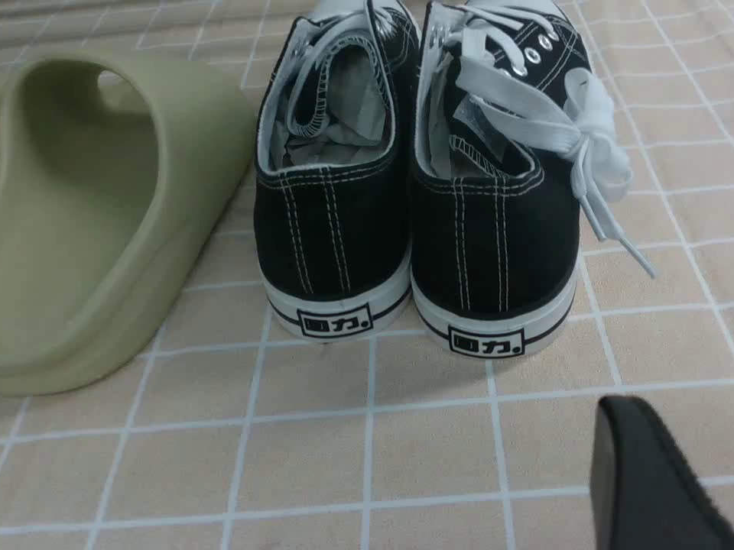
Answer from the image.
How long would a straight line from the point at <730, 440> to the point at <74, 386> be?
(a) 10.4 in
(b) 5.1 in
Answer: (a) 10.4 in
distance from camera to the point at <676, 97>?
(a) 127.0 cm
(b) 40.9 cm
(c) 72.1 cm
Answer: (b) 40.9 cm
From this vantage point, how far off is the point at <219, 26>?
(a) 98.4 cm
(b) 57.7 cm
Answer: (b) 57.7 cm
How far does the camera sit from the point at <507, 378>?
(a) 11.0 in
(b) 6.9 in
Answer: (a) 11.0 in
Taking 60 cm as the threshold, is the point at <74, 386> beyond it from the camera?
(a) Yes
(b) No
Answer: (b) No
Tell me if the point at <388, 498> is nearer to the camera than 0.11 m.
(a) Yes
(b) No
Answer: (b) No
